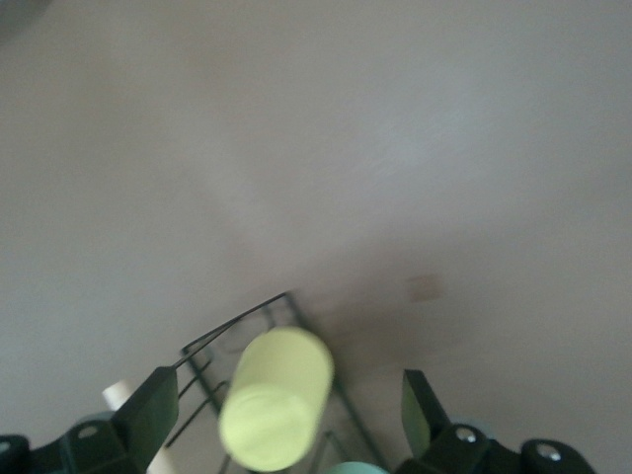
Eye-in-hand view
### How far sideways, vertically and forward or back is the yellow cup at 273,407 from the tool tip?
0.6in left; 2.0in down; 2.5in forward.

